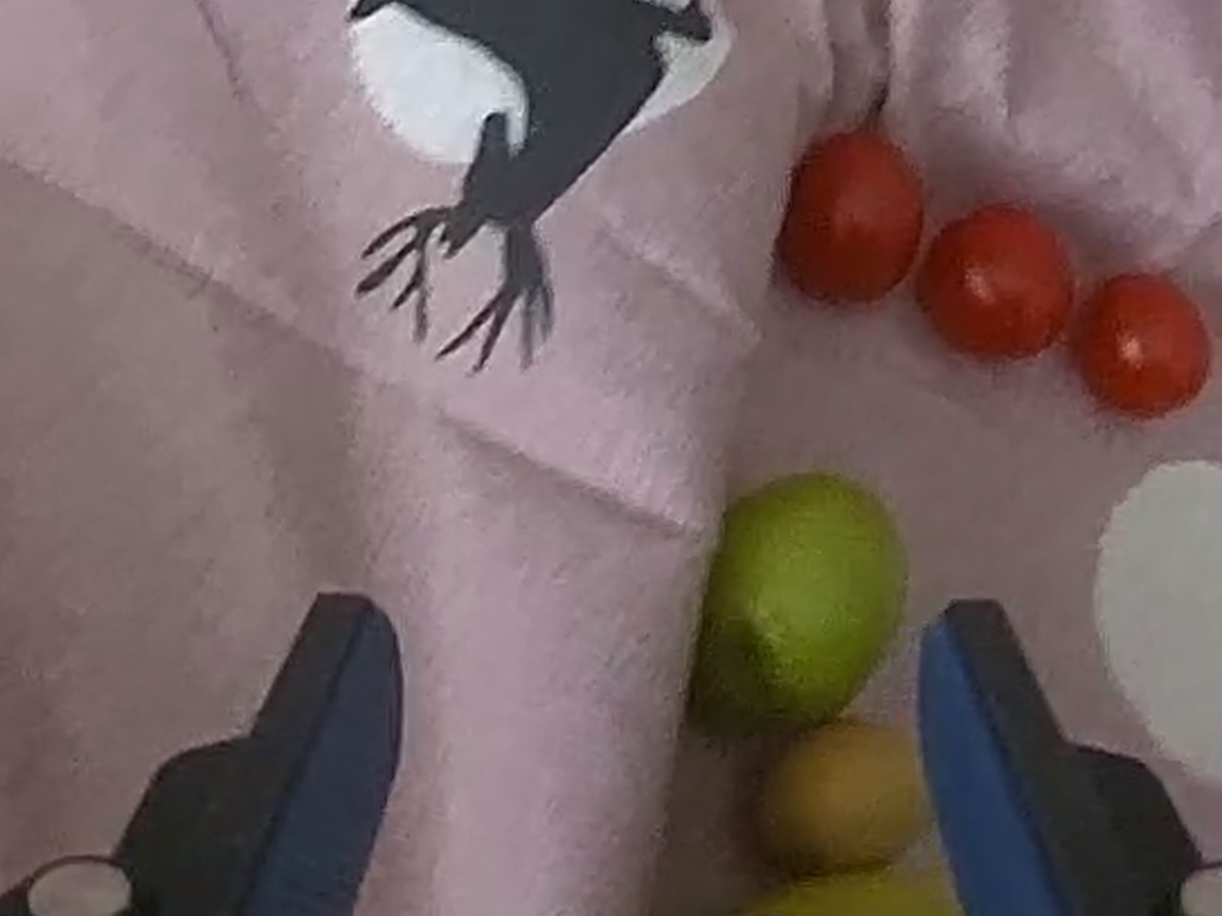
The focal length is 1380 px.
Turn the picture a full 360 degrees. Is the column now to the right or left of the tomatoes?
left
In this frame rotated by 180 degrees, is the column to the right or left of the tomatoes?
right
